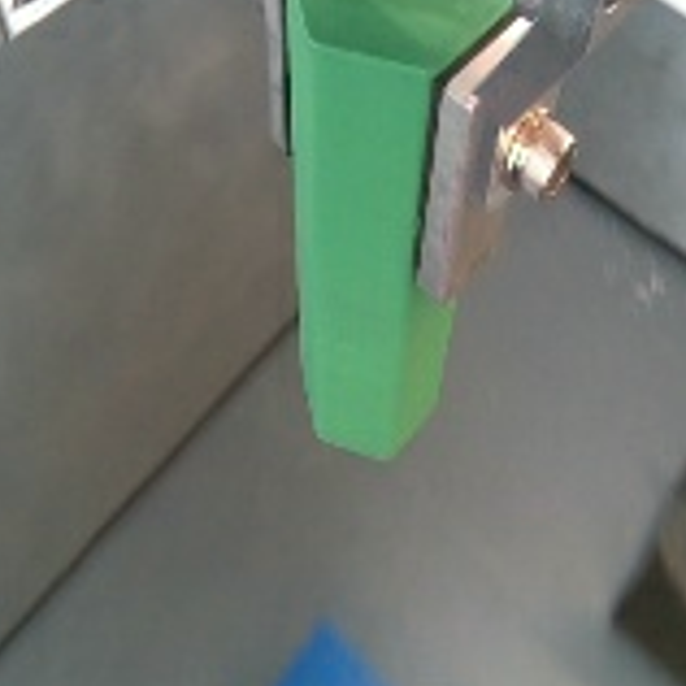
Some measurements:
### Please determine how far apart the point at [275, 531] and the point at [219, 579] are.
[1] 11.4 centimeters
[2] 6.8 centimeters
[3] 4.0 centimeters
3

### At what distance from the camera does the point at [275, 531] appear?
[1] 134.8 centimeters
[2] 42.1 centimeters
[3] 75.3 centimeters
2

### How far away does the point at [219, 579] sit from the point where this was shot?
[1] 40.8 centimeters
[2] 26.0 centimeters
1

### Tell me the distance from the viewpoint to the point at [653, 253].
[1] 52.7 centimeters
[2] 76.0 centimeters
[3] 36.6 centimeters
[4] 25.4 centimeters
1

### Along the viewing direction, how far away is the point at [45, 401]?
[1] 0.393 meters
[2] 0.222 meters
1

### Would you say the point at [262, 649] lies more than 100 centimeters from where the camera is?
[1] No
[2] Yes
1

